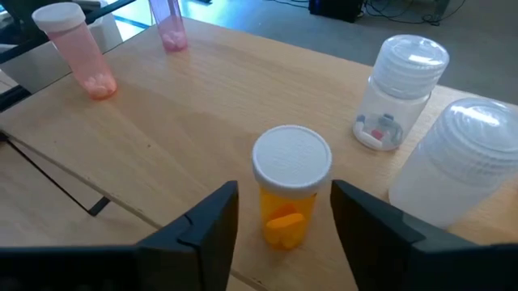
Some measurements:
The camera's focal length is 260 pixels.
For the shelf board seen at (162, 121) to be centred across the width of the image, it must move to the right.
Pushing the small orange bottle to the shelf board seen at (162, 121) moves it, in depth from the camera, farther
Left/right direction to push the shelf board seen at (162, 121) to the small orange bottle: right.
